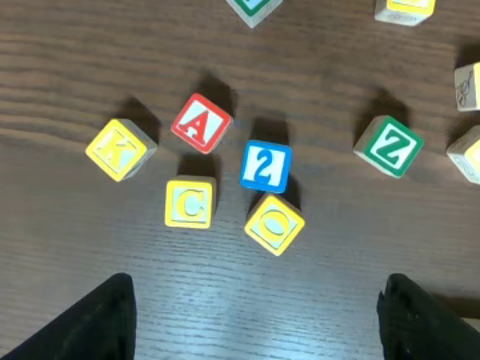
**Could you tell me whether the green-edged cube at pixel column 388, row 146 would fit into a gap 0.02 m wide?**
No.

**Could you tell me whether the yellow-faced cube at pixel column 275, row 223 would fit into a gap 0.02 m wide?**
No.

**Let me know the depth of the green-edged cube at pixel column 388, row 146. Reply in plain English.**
Roughly 0.276 m from the viewpoint.

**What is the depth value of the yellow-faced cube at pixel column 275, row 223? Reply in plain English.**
Estimated at 0.279 m.

